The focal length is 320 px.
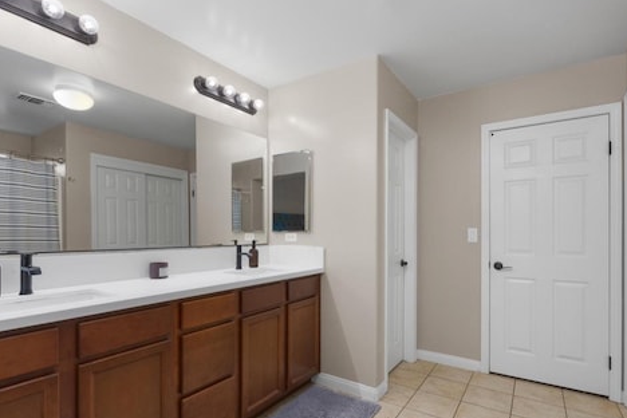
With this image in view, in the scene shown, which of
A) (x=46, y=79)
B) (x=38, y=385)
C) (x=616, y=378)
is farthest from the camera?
(x=616, y=378)

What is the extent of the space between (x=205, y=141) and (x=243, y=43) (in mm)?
689

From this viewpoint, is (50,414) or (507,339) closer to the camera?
(50,414)

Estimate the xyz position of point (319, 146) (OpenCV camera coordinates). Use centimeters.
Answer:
(5, -47, 256)

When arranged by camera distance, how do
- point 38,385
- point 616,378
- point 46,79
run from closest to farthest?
point 38,385 → point 46,79 → point 616,378

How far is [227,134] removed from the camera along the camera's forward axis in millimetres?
2497

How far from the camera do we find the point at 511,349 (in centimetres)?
253

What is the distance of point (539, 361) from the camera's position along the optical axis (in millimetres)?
2417

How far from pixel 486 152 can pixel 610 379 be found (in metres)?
1.87

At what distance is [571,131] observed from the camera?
242 centimetres

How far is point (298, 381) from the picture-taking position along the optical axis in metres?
2.18

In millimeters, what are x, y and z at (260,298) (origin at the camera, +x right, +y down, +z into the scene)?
(-318, 541, 1927)

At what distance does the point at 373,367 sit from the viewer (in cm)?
220

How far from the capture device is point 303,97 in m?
2.67

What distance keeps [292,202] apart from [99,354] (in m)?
1.67

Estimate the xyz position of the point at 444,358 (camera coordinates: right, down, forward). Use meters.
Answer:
(1.17, 1.34, 2.79)

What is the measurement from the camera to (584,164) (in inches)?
92.7

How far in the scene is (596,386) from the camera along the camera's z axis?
221 centimetres

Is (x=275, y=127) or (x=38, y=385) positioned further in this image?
(x=275, y=127)

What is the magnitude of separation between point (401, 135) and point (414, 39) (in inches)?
34.4

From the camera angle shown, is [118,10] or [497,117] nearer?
[118,10]

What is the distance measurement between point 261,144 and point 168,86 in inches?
33.1

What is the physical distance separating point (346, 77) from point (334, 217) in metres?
1.04
